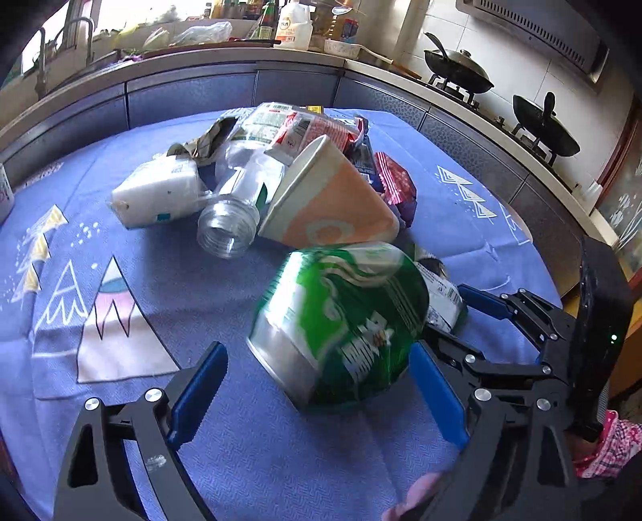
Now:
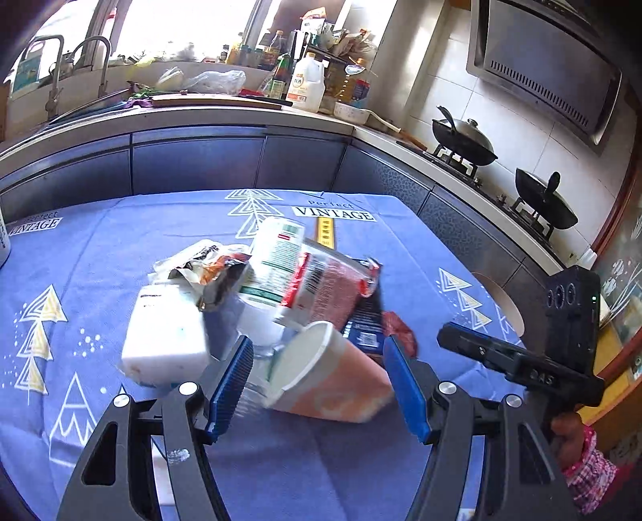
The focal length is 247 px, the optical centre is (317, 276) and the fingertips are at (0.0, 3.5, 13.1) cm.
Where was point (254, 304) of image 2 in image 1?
[245, 146]
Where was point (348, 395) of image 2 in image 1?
[346, 228]
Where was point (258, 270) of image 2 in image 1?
[249, 128]
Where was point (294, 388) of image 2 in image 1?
[285, 203]
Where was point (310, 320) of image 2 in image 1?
[301, 151]
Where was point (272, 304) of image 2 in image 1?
[262, 144]
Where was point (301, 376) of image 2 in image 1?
[292, 185]
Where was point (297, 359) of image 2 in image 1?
[289, 178]
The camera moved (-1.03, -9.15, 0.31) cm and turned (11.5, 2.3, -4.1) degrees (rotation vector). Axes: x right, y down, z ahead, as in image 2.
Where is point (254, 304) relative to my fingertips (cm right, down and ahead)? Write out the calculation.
Same point in image 1: (245, 146)
Lens distortion: too large to triangulate
Estimated depth ≈ 17.9 cm
Right of the camera ≈ -4.7 cm
Down from the camera ≈ 2.1 cm
Offset = (right, down, depth) − fingertips = (-4.7, 2.1, 17.9) − (0.0, 3.5, 13.1) = (-4.7, -1.4, 4.8) cm
Between the fingers? no
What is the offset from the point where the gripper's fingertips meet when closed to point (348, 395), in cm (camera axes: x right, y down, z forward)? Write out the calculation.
Same point in image 1: (346, 228)
Lens distortion: too large to triangulate
Estimated depth ≈ 14.9 cm
Right of the camera ≈ 2.1 cm
Down from the camera ≈ 7.9 cm
Offset = (right, down, depth) − fingertips = (2.1, 7.9, 14.9) − (0.0, 3.5, 13.1) = (2.1, 4.4, 1.8) cm
Between the fingers? no
